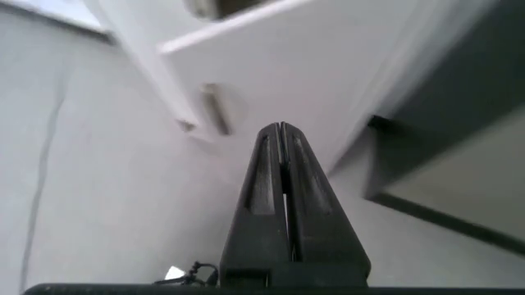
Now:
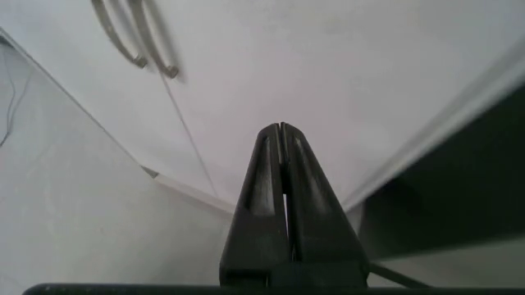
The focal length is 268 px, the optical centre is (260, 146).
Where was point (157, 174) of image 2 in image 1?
[194, 128]
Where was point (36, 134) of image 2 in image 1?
[87, 97]
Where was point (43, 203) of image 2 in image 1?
[101, 154]
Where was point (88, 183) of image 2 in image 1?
[136, 137]
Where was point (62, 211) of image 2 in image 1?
[118, 159]
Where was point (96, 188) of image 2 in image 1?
[143, 141]
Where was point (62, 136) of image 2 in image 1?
[109, 98]
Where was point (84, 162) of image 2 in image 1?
[131, 120]
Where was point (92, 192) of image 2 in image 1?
[140, 144]
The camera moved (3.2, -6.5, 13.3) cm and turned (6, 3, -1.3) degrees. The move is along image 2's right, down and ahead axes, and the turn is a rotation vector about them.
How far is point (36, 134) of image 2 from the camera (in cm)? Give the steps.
Match in image 1: (87, 97)
Lens distortion: small
With the camera's turn undone = (87, 97) rotated by (-6, -3, 1.3) degrees = (70, 120)
Disparity in x = 70 - 36 = 34 px
Pixels from centre = 70 - 260 = -190 px
Depth = (focal length * move right - pixels from centre * move ahead) / disparity = (268 * 3.2 - (-190) * 13.3) / 34 = (857.6 - (-2527)) / 34 = 3384.6 / 34 = 99.5 cm
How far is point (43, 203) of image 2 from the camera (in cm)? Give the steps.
Match in image 1: (101, 154)
Lens distortion: small
With the camera's turn undone = (101, 154) rotated by (-6, -3, 1.3) degrees = (80, 179)
Disparity in x = 80 - 43 = 37 px
Pixels from centre = 80 - 260 = -180 px
Depth = (focal length * move right - pixels from centre * move ahead) / disparity = (268 * 3.2 - (-180) * 13.3) / 37 = (857.6 - (-2394)) / 37 = 3251.6 / 37 = 87.9 cm
